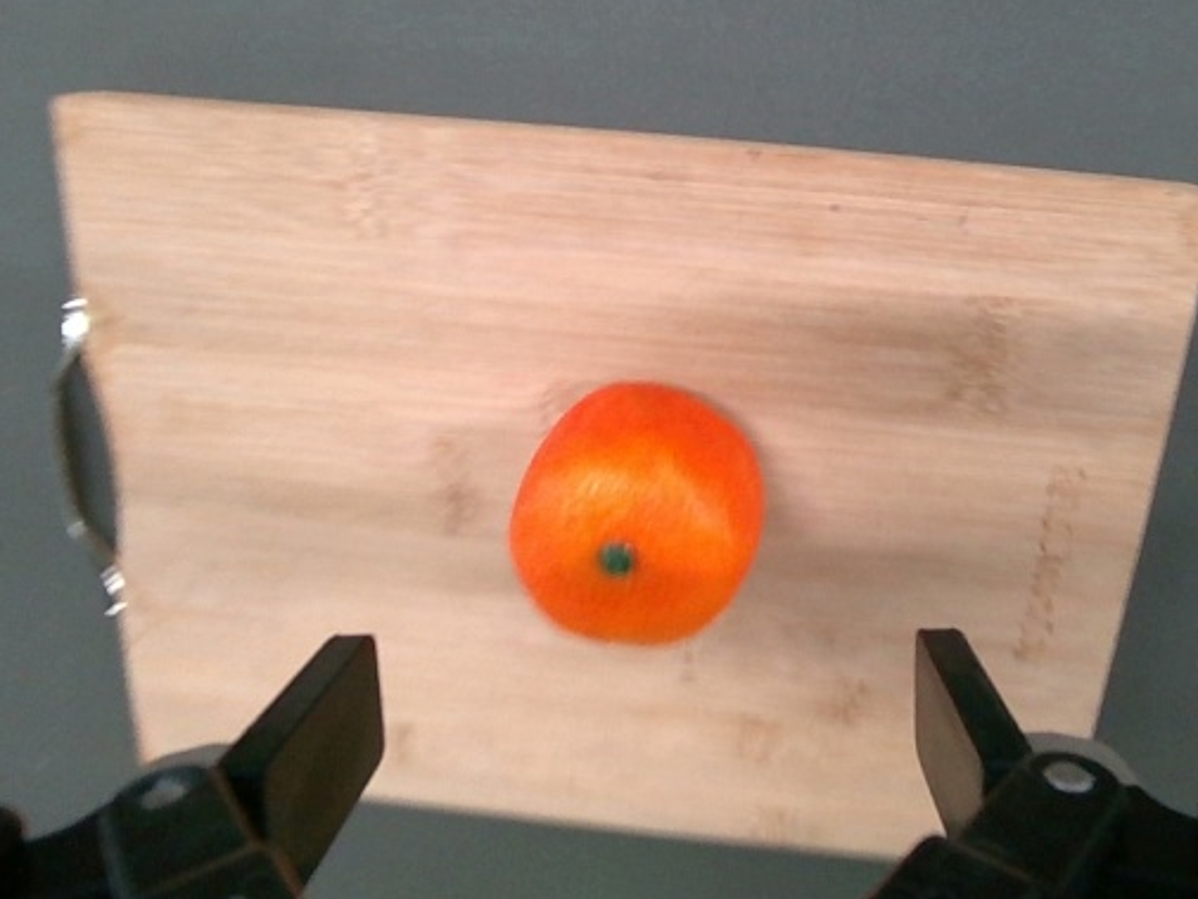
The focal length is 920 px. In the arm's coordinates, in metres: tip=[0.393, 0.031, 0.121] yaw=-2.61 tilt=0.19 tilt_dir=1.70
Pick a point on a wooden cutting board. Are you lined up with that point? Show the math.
Wooden cutting board: pixel (352, 309)
Spot straight below the gripper: (686, 531)
Offset right in the picture ≈ -0.104 m
Offset up in the picture ≈ 0.044 m
Picture right, in the arm's axes = (cos(yaw), sin(yaw)) = (cos(-2.61), sin(-2.61)) = (-0.862, -0.507)
Picture up, in the arm's axes = (-sin(yaw), cos(yaw)) = (0.507, -0.862)
Move = offset right × picture right + offset up × picture up = -0.104 × (-0.862, -0.507) + 0.044 × (0.507, -0.862) = (0.112, 0.015) m
Goal = tip + move = (0.393, 0.031) + (0.112, 0.015) = (0.505, 0.046) m
Length of the move = √(0.112² + 0.015²) = 0.113 m
Lined up (within 0.02 m)? 0.113 ≥ 0.02, so no
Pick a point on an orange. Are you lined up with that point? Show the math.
Orange: pixel (641, 499)
Spot straight below the gripper: (686, 531)
Offset right in the picture ≈ -0.010 m
Offset up in the picture ≈ 0.008 m
Picture right, in the arm's axes = (cos(yaw), sin(yaw)) = (cos(-2.61), sin(-2.61)) = (-0.862, -0.507)
Picture up, in the arm's axes = (-sin(yaw), cos(yaw)) = (0.507, -0.862)
Move = offset right × picture right + offset up × picture up = -0.010 × (-0.862, -0.507) + 0.008 × (0.507, -0.862) = (0.013, -0.002) m
Goal = tip + move = (0.393, 0.031) + (0.013, -0.002) = (0.406, 0.029) m
Length of the move = √(0.013² + (-0.002)²) = 0.013 m
Lined up (within 0.02 m)? 0.013 < 0.02, so yes
